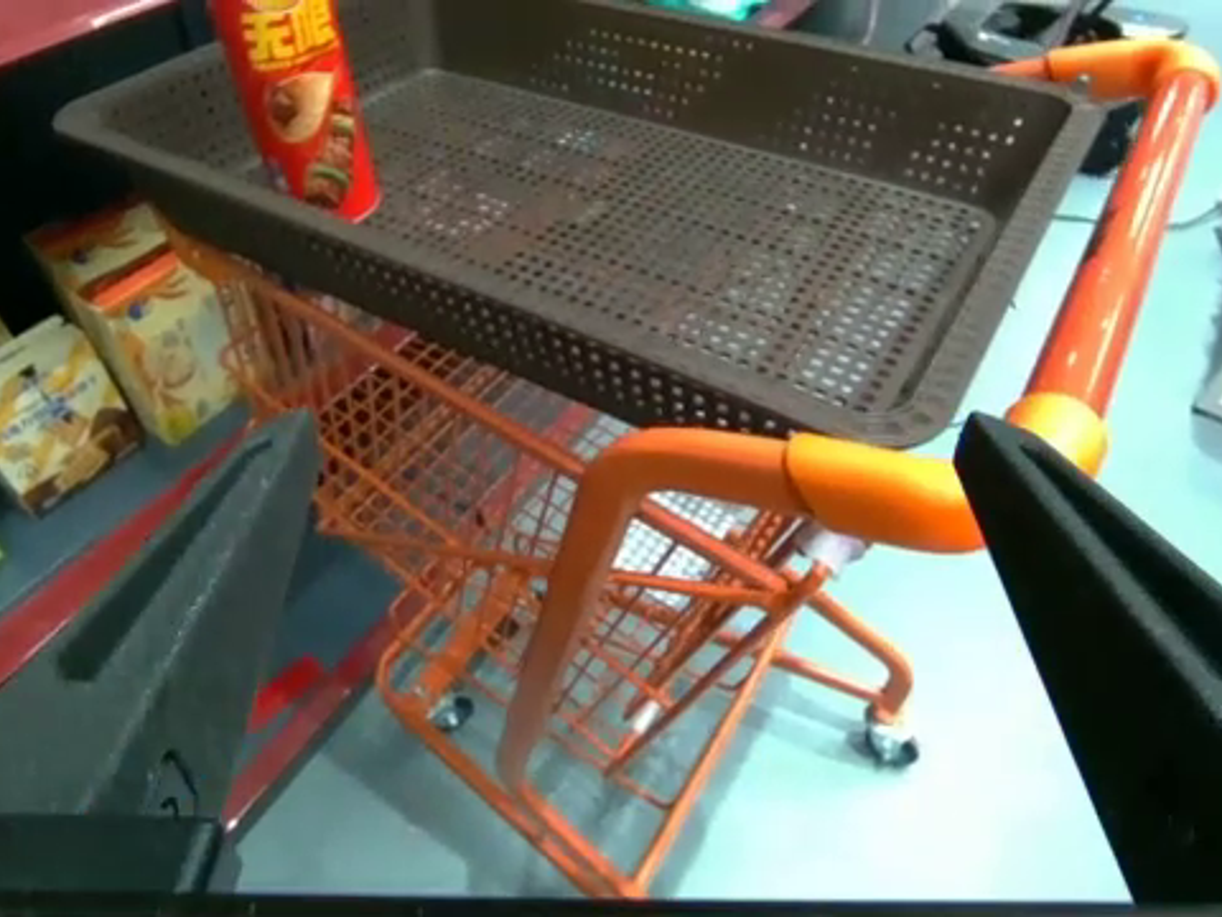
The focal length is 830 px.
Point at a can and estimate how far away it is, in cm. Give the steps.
Location: (296, 103)
Edge pixels: (245, 119), (355, 94)
Size in the image = sqrt((355 - 245)^2 + (119 - 94)^2) = 113 px
Physical size ≈ 6.2 cm
Depth = focal length * physical size / size in the image = 830 * 6.2 / 113 = 45.5 cm
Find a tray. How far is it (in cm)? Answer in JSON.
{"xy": [795, 281], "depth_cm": 49.1}
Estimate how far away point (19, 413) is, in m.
0.62
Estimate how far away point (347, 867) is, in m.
0.94
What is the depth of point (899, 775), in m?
1.06
